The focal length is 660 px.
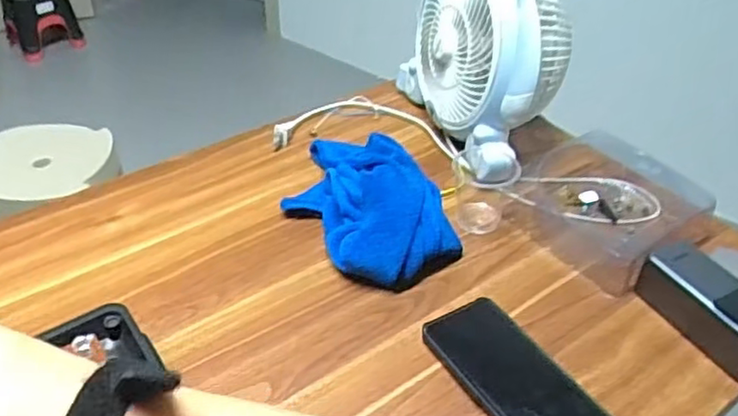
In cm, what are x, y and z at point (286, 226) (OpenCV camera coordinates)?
(-9.0, 2.0, 71.7)

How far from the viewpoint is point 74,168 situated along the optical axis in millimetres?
1286

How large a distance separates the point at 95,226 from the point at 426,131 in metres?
0.426

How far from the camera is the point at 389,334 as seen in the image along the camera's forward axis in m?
0.606

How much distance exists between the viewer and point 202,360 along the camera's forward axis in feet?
1.859

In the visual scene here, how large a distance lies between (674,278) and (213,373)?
42.3 cm

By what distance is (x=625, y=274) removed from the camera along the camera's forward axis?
2.112 feet

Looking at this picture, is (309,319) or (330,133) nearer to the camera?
(309,319)

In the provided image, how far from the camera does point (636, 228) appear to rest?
0.736m

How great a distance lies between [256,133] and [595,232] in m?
0.438

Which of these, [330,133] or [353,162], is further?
[330,133]

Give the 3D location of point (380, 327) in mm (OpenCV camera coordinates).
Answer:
(11, 110, 610)

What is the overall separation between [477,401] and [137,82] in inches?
95.48

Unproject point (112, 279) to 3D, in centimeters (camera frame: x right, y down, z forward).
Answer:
(-25.0, 7.0, 64.5)

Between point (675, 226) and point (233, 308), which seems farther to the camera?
point (675, 226)

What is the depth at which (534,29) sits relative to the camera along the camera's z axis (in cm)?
70.3

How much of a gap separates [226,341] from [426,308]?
0.620ft

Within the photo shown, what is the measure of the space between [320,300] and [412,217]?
11.8 cm

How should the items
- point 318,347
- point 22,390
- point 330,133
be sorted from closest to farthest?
point 22,390 < point 318,347 < point 330,133

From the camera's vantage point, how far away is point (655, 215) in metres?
0.757

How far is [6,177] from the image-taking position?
1245 millimetres

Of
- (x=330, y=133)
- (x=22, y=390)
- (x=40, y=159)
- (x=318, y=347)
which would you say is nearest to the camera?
(x=22, y=390)

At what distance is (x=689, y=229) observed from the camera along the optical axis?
71.8 cm
